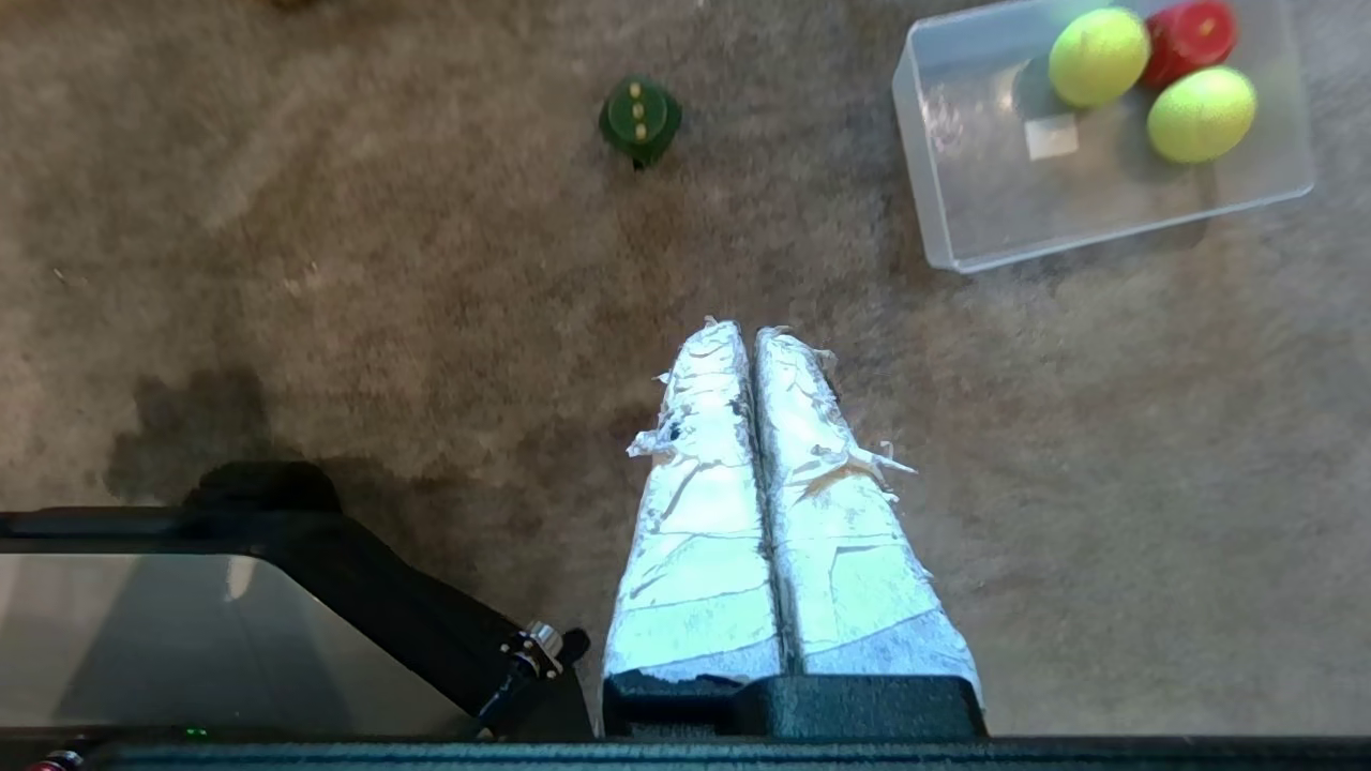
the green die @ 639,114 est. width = 2.3 in.
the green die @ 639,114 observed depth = 20.5 in.
